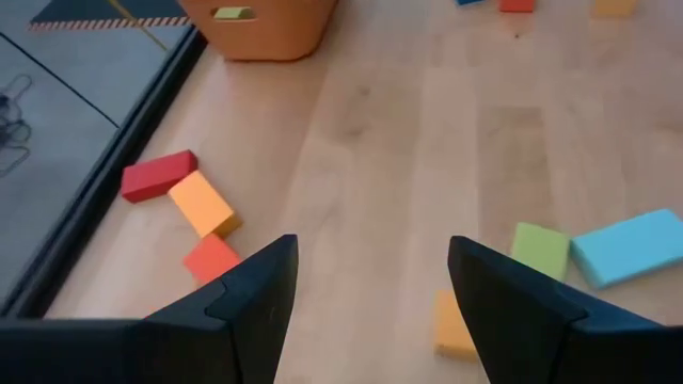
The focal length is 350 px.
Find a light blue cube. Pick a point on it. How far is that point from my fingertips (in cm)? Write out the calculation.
Where the fingertips would meet: pixel (376, 255), depth ≈ 11.0 cm
Light blue cube: pixel (634, 246), depth ≈ 19.3 cm
Ahead = object depth − fingertip depth = 19.3 − 11.0 = 8.3 cm
Right of the fingertips ≈ 15.4 cm
Down from the fingertips ≈ 1.0 cm
Distance = √(ahead² + right² + down²) = √(8.3² + 15.4² + 1.0²) = 17.5 cm
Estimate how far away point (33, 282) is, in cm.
24.6
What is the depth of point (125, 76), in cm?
187.3
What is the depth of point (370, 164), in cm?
27.2
